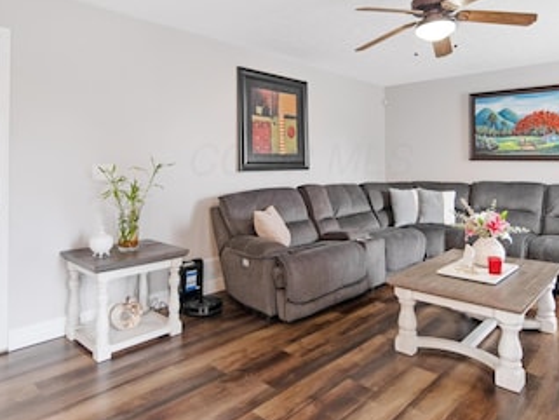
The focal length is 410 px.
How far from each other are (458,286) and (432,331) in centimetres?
61

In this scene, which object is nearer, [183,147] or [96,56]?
[96,56]

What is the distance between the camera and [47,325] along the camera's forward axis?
301 centimetres

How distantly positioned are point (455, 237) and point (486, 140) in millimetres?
1448

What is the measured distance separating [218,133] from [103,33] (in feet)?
4.24

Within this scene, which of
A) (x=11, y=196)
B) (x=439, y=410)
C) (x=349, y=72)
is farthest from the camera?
(x=349, y=72)

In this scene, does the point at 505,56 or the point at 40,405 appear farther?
the point at 505,56

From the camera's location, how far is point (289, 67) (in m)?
4.45

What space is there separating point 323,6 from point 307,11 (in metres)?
0.16

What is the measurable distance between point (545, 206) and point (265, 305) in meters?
3.35

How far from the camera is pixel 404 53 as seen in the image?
404 centimetres

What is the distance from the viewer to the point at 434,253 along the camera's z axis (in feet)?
14.6

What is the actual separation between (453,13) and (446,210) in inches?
111

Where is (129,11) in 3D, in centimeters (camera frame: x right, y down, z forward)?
(-116, -157, 306)

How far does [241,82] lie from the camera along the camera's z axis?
156 inches

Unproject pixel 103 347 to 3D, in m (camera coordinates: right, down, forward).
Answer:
(-1.07, 0.81, 2.71)

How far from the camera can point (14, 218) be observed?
9.14 feet

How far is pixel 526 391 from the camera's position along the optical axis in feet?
7.29

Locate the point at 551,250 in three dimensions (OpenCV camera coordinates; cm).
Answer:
(251, 34, 367)

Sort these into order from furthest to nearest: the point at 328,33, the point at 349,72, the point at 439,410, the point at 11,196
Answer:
the point at 349,72
the point at 328,33
the point at 11,196
the point at 439,410

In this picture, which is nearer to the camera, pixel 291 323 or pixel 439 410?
pixel 439 410

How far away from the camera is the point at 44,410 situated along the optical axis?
2229mm

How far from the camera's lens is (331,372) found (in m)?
2.48
